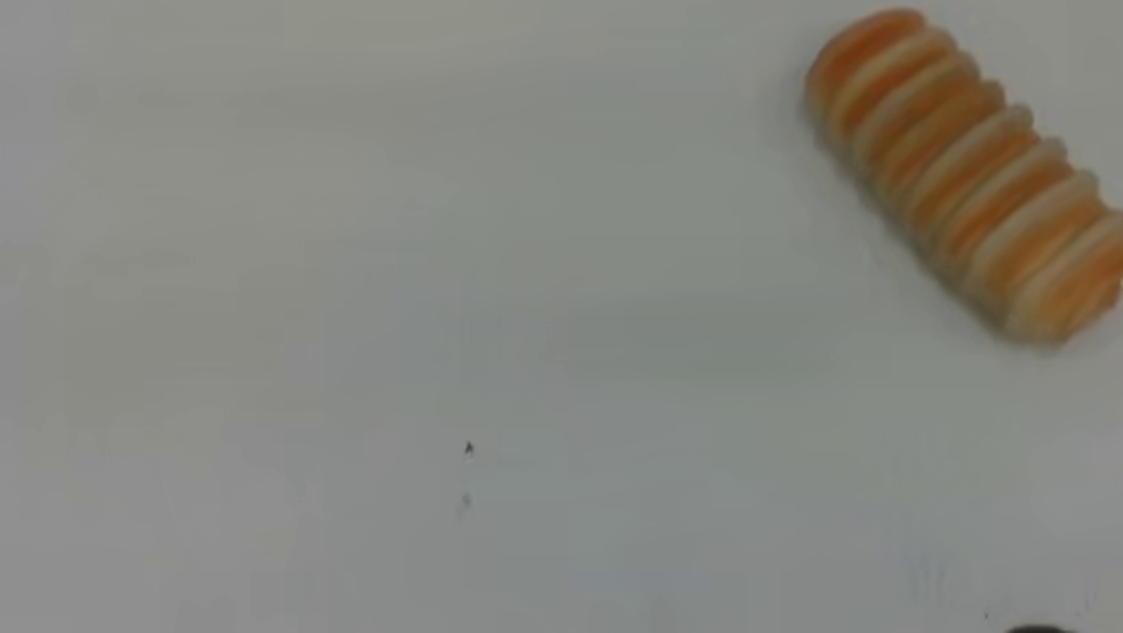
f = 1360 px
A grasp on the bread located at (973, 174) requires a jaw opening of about 0.06 m.
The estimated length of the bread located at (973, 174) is 0.14 m.
